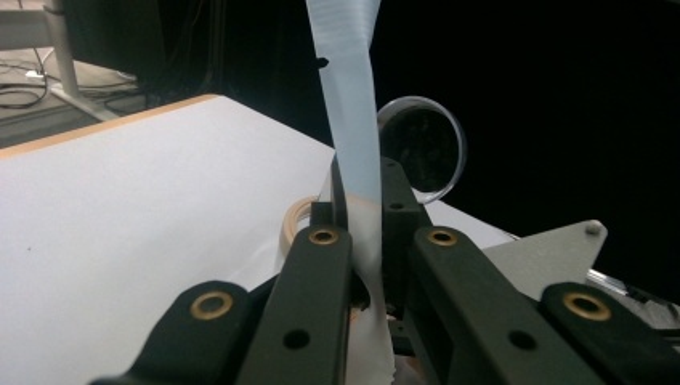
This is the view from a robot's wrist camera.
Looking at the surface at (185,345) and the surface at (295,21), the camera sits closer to the surface at (185,345).
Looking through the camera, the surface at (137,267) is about 291 mm away.
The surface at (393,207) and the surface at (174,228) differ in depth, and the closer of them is the surface at (393,207).
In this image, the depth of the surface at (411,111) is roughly 258 mm.
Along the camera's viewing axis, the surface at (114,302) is 262 mm out.
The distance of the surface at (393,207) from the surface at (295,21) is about 1402 mm.
